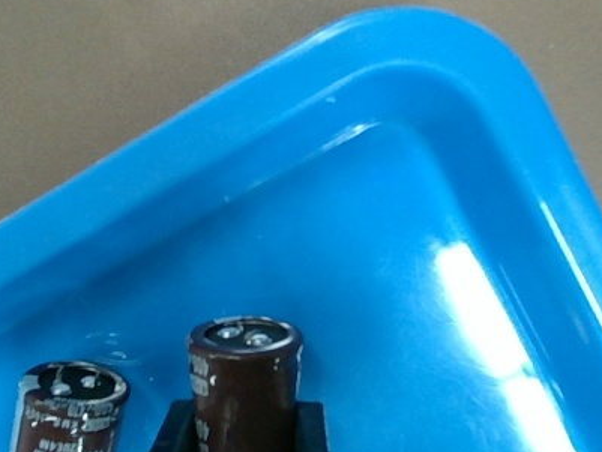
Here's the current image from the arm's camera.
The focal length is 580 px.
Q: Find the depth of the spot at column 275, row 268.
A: 6.6 inches or so.
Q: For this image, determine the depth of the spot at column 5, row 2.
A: 6.6 inches or so.
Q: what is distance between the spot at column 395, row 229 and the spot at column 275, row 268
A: ~1.4 inches
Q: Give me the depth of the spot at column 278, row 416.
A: I'd estimate 5.5 inches.
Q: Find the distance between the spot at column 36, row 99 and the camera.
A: 6.7 inches from the camera.
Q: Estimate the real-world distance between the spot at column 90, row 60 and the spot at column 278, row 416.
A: ~4.5 inches
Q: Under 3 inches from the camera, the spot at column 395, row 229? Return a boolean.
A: False
